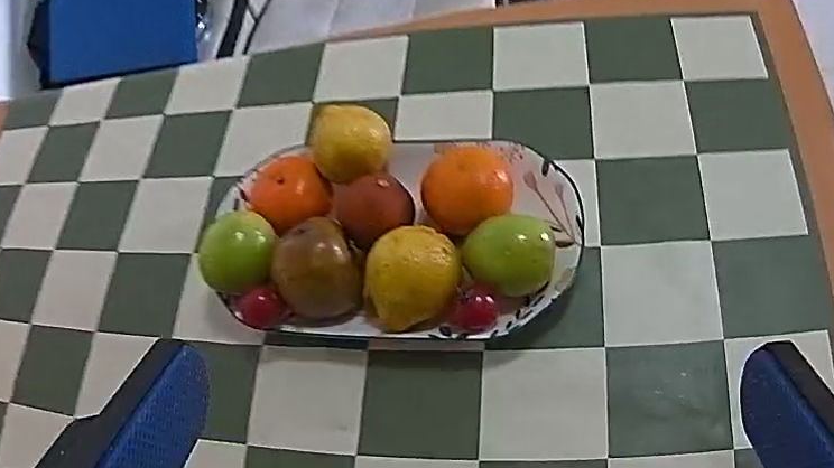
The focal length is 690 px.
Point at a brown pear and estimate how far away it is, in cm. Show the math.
Location: (315, 270)
Edge pixels: (291, 231), (343, 318)
Apparent size = √((343 − 291)² + (318 − 231)²) = 101 px
True size ≈ 6.7 cm
Depth = focal length × true size ÷ apparent size = 690 × 6.7 ÷ 101 = 45.8 cm
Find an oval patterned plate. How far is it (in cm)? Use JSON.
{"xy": [567, 206], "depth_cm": 47.5}
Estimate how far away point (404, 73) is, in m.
0.606
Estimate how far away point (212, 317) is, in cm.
49.0
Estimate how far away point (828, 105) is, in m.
0.515
